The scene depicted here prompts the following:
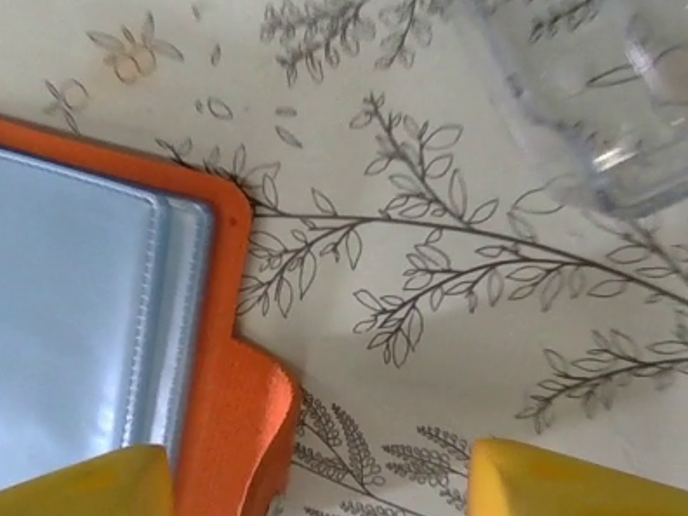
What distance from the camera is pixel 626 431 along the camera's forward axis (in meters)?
0.119

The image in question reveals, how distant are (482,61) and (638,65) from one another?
0.078 ft

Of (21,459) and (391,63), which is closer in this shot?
(391,63)

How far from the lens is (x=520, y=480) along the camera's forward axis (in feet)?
0.261

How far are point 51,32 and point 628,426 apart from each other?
0.128 meters

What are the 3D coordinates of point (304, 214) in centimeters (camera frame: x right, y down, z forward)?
(-0.7, -0.8, 12.3)

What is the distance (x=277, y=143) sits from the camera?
12.1 centimetres

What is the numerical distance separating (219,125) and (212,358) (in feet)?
0.145

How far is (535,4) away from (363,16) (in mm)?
28

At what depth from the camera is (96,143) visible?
0.130 meters

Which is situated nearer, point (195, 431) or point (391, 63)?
point (391, 63)

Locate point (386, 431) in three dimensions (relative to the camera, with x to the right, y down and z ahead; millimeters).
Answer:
(8, 32, 129)

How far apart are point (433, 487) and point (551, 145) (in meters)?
0.066

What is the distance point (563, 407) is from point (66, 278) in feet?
0.304

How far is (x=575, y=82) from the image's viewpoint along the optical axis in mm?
108

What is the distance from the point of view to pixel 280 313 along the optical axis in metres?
0.129

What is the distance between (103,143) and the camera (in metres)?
0.129

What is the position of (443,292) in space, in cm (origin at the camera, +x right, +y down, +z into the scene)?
(1.7, 0.6, 12.1)

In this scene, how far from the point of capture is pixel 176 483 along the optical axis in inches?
5.38

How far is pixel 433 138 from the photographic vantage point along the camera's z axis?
0.115 meters
